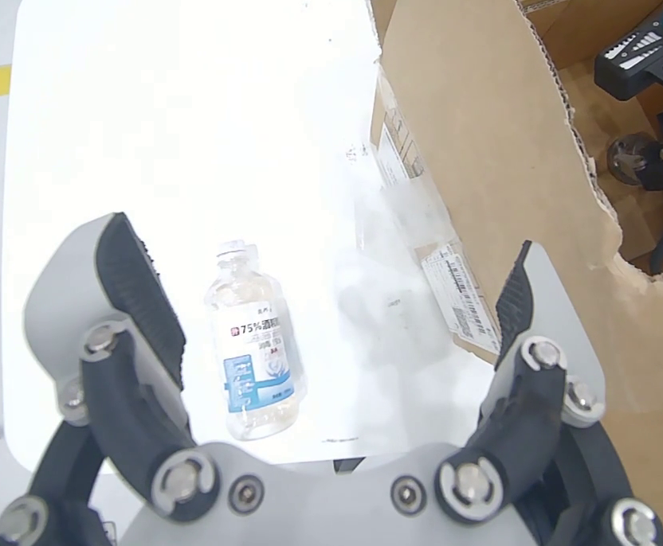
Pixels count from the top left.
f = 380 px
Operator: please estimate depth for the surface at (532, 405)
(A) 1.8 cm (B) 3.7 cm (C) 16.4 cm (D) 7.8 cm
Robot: (D)
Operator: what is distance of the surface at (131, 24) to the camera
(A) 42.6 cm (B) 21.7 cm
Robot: (A)
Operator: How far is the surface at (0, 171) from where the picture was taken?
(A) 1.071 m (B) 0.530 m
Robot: (A)
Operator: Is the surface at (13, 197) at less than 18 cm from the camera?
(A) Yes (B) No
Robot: (B)
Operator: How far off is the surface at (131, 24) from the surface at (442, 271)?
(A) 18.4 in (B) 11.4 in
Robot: (A)
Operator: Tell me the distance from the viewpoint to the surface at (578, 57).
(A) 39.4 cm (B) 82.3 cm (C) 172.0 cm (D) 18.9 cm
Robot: (A)
